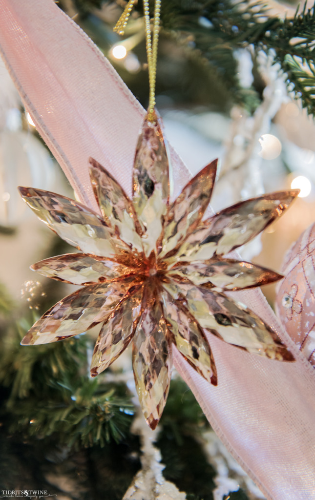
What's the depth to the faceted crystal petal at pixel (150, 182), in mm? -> 178 millimeters
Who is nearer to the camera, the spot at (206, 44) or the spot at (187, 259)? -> the spot at (187, 259)
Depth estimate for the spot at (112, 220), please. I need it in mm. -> 181 millimeters
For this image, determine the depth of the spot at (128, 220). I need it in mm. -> 181 millimeters
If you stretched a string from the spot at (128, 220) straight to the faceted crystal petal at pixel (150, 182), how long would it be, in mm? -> 16 millimeters
